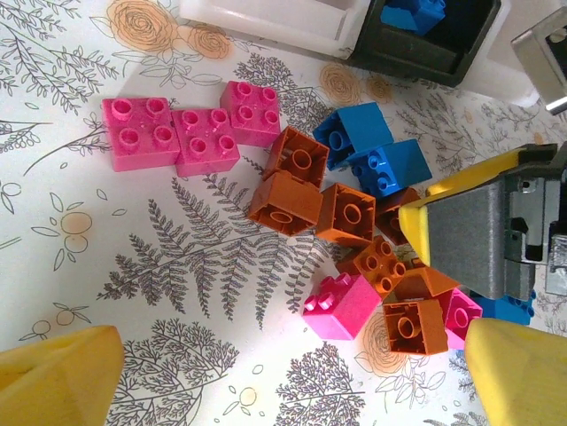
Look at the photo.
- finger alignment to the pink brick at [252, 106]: 22 millimetres to the left, then 40 millimetres up
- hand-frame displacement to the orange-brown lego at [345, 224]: 34 millimetres to the right, then 27 millimetres down, then 120 millimetres forward
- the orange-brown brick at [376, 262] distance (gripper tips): 129 millimetres
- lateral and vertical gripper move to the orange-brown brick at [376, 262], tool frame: 53 millimetres to the right, then 47 millimetres down
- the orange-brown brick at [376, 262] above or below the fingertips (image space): above
